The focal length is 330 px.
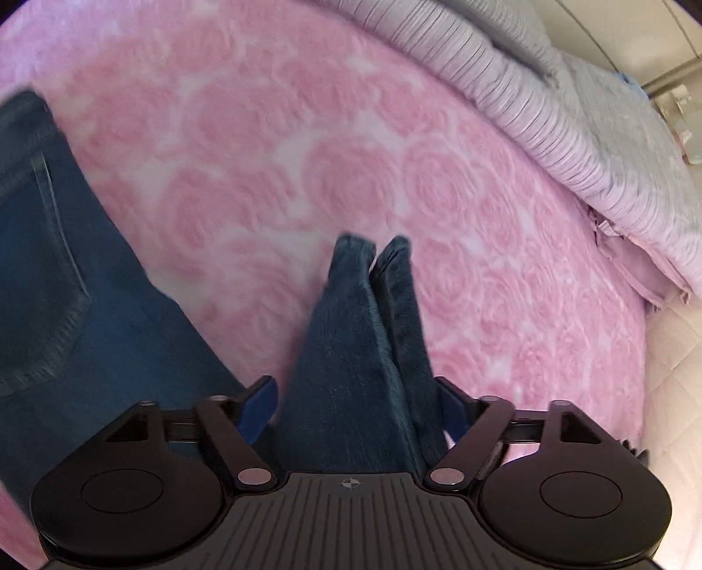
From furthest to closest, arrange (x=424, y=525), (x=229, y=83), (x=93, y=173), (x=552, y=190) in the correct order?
1. (x=552, y=190)
2. (x=229, y=83)
3. (x=93, y=173)
4. (x=424, y=525)

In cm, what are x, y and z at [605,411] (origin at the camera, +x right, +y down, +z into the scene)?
(56.8, 24.7, 55.0)

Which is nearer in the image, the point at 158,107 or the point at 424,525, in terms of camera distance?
the point at 424,525

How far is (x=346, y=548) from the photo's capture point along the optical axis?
0.039 meters

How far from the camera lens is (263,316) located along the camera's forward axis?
261 millimetres

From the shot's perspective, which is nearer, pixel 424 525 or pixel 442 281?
pixel 424 525

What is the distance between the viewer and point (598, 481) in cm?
4.5

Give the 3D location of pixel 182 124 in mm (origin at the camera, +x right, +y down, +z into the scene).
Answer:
(-172, -177, 254)

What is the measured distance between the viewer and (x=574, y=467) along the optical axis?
52mm

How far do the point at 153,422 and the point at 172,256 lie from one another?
0.202 m

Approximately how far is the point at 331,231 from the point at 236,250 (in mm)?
92

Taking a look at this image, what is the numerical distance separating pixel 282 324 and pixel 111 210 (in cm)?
18.3

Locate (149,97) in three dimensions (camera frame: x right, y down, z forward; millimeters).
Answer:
(-216, -216, 240)

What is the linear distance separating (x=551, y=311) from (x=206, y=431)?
20.95 inches

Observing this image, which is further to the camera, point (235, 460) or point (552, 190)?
point (552, 190)

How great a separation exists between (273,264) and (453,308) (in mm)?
204

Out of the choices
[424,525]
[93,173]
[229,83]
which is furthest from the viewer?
[229,83]

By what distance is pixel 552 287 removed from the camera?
1.576 ft

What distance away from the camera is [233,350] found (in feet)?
0.800

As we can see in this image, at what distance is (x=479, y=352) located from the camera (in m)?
0.367

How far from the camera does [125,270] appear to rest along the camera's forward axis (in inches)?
8.04

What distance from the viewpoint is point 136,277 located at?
209 millimetres

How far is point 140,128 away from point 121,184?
2.68 inches
